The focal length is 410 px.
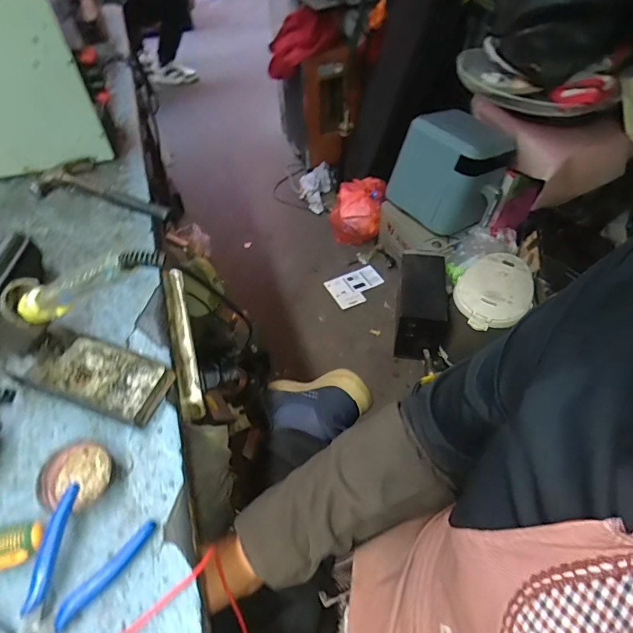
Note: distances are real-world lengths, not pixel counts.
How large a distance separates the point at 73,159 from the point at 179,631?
0.716 metres

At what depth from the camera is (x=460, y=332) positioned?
1282 millimetres

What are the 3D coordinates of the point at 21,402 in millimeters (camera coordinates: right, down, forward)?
(-313, 91, 437)

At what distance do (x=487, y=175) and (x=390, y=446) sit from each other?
125.5 centimetres

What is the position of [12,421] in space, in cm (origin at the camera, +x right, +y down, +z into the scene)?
(-31.3, 10.9, 42.6)

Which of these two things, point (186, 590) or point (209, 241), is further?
point (209, 241)

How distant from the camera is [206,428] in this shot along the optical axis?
0.968 metres

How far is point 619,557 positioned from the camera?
0.612ft

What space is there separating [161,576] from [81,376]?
0.712 ft

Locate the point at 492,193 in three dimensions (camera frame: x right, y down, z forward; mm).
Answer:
(591, -413, 1384)

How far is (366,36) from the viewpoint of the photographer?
1.859m

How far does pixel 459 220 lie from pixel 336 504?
4.235ft

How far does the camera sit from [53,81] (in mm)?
616

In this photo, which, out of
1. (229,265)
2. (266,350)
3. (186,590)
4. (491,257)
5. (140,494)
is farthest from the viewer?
(229,265)

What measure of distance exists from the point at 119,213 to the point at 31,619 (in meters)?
0.513

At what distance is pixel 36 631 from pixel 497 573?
0.335 metres

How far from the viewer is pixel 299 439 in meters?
0.606

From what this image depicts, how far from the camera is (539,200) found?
1.306m

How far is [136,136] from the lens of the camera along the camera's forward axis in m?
0.776

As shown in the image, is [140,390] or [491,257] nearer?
[140,390]

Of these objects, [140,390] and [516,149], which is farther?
[516,149]

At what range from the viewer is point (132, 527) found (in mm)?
361

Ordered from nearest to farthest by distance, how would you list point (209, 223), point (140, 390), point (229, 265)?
point (140, 390) < point (229, 265) < point (209, 223)
